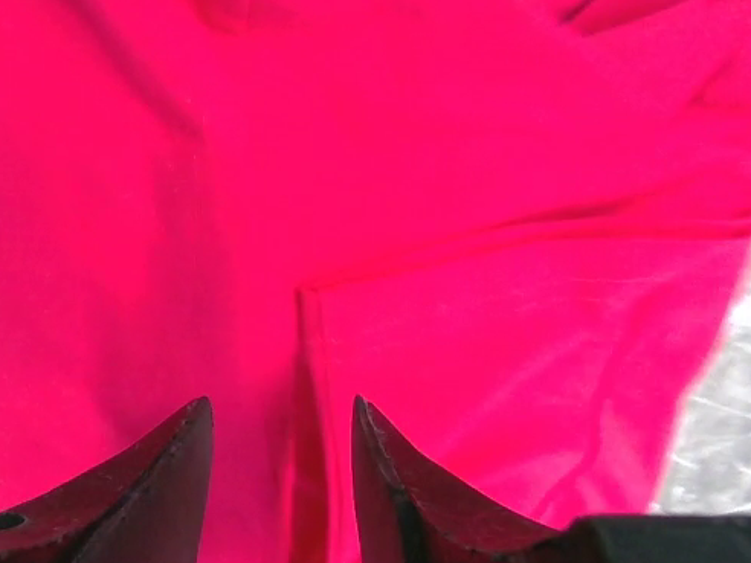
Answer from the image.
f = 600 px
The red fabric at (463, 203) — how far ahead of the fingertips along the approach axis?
6.3 cm

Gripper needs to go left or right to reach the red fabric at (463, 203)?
right

